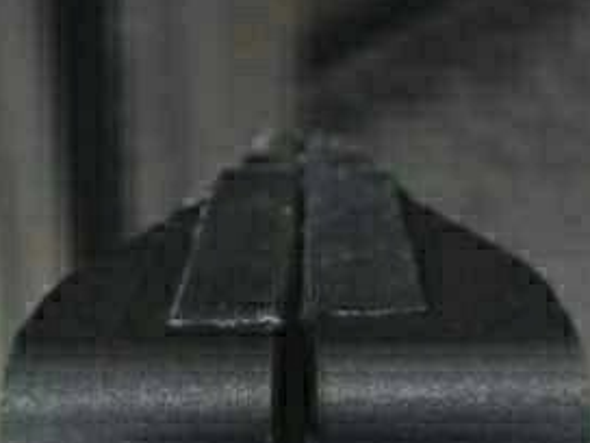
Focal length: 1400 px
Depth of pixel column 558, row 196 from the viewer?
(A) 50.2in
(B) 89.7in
(A) 50.2in
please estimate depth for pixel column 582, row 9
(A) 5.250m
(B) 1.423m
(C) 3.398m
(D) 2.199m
(B) 1.423m
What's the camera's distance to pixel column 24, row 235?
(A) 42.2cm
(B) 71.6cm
(B) 71.6cm
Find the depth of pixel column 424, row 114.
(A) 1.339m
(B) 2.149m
(A) 1.339m
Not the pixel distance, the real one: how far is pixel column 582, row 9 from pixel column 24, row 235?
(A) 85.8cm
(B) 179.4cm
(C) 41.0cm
(A) 85.8cm
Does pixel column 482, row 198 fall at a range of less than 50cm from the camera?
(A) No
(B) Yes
(A) No
